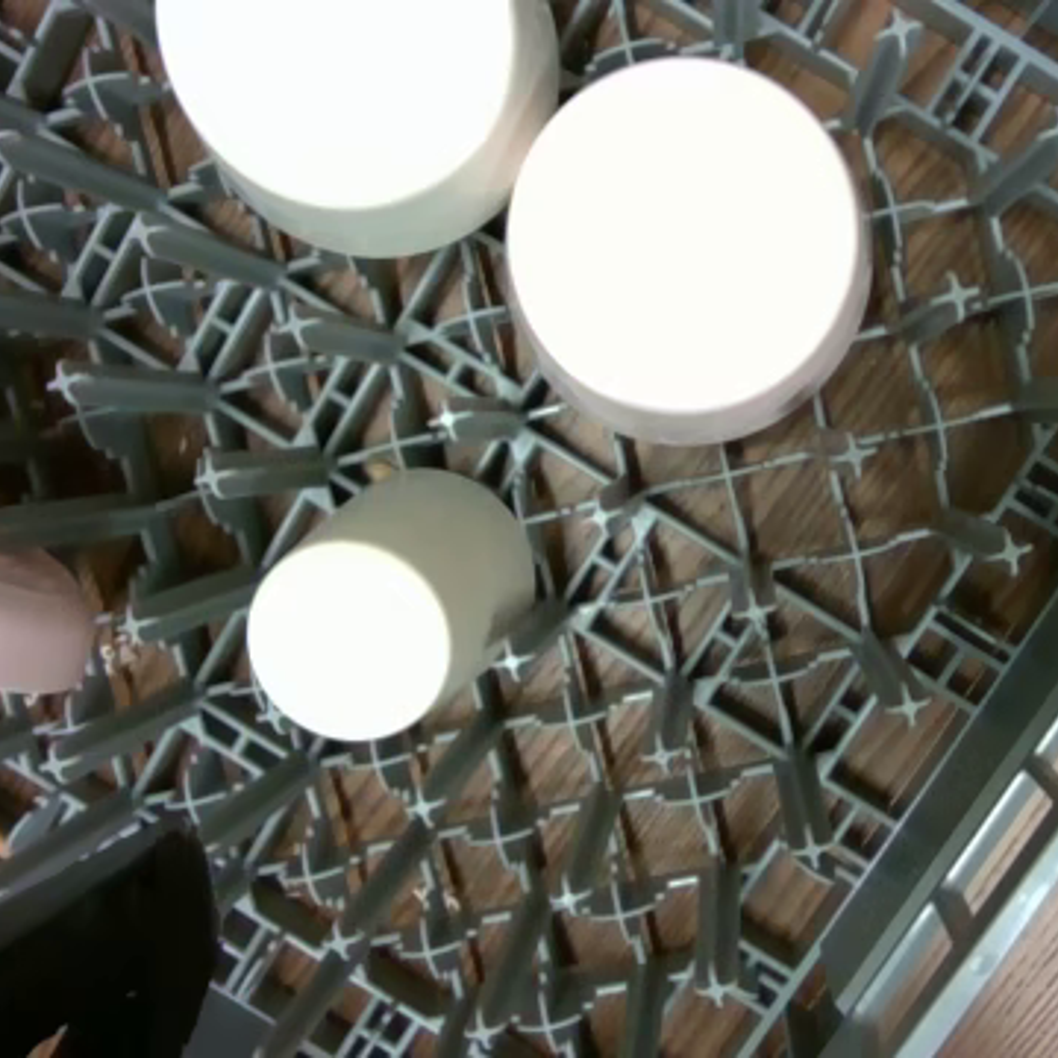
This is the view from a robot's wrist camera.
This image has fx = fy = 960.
Could a parallel gripper set to 3 cm close around the white cup @ (389, 601)? Write 1 for yes and 0 for no.
Answer:
0
